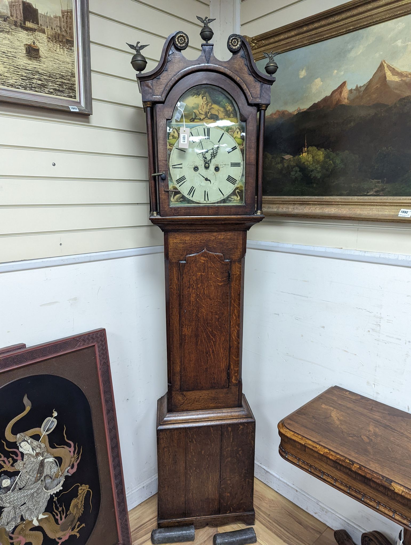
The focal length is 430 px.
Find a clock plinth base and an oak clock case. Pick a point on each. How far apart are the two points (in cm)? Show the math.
Clock plinth base: at (205, 466), depth ≈ 196.8 cm
Oak clock case: at (204, 270), depth ≈ 180.5 cm
Difference across the image ≈ 88.9 cm
Depth difference = 196.8 − 180.5 = 16.3 cm
Straight-line distance = √(difference across the image² + depth difference²) = √(88.9² + 16.3²) = 90.4 cm
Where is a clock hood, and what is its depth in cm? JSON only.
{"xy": [205, 63], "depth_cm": 162.6}
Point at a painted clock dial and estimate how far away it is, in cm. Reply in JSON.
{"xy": [206, 149], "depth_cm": 168.1}
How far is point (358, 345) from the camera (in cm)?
187.8
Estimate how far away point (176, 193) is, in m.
1.704
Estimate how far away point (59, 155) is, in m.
1.742
